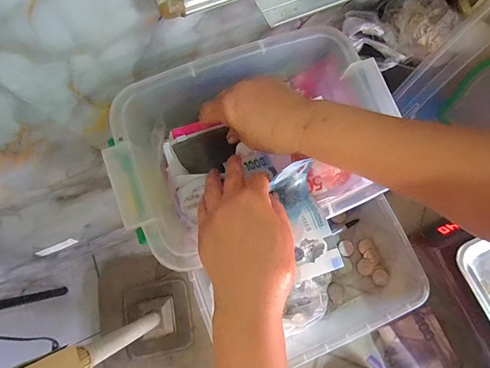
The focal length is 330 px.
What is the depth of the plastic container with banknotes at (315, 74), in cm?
36.5
